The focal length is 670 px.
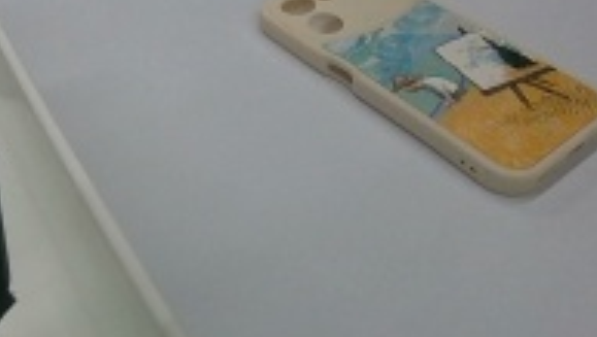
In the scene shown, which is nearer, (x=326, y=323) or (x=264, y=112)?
(x=326, y=323)

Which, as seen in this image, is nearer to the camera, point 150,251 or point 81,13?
point 150,251

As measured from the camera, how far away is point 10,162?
26.7cm

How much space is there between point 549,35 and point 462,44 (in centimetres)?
6.9

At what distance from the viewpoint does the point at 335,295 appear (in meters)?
0.239

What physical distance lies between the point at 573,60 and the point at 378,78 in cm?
11.4

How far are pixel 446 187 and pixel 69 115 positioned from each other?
6.64 inches

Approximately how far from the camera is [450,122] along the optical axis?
0.293 metres

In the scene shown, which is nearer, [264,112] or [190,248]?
[190,248]

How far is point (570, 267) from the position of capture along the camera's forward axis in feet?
0.831

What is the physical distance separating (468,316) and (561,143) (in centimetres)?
9.5

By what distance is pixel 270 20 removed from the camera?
347 millimetres

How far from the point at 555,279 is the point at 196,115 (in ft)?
0.534

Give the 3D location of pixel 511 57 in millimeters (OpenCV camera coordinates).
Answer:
(102, -54, 323)

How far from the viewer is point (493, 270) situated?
0.250m

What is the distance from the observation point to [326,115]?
0.309 meters

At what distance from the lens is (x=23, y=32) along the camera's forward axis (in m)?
0.347

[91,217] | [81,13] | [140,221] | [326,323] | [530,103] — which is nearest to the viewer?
[91,217]

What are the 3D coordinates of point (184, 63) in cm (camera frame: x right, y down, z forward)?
(-5.8, -5.3, 33.4)

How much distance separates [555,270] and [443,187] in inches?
2.09

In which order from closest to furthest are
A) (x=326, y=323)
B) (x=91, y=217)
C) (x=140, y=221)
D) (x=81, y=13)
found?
1. (x=91, y=217)
2. (x=326, y=323)
3. (x=140, y=221)
4. (x=81, y=13)

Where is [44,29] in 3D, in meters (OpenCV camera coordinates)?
(-0.136, -0.075, 0.350)

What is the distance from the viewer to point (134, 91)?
0.315 m
